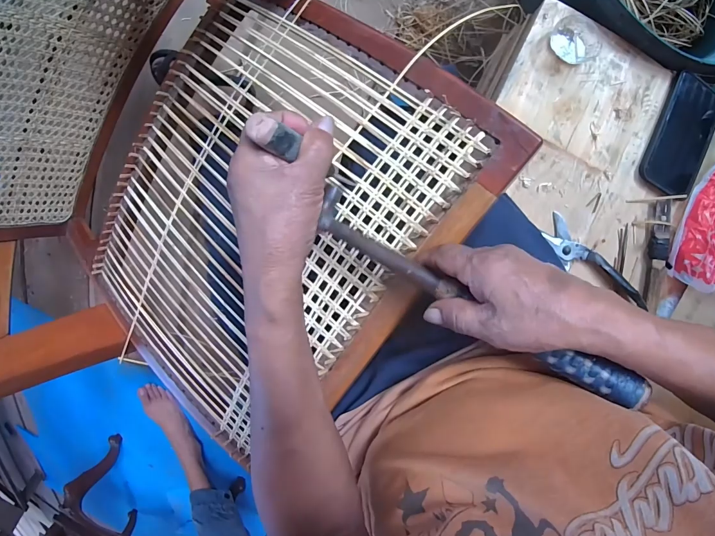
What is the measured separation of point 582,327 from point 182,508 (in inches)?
53.11

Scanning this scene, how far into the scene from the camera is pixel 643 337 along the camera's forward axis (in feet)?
0.657

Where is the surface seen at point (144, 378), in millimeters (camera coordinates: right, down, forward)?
(-539, 252, 844)

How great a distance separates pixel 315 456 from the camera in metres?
0.259

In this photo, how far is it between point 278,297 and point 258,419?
0.294 feet

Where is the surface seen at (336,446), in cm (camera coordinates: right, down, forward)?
(-2.1, 13.2, 27.7)

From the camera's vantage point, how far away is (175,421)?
890 millimetres

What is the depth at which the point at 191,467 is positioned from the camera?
836 mm

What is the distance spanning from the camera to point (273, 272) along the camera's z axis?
9.82 inches

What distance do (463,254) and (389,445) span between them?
0.174m

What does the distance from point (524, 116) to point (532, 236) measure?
13.9cm

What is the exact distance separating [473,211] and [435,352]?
0.450ft

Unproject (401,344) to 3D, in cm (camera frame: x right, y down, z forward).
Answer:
(4.2, 7.6, 38.5)

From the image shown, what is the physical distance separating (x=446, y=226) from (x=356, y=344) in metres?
0.137

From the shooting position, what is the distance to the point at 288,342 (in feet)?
0.849

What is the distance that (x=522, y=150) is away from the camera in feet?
0.959

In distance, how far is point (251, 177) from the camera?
0.246m

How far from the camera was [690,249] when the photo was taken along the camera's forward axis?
0.355 m
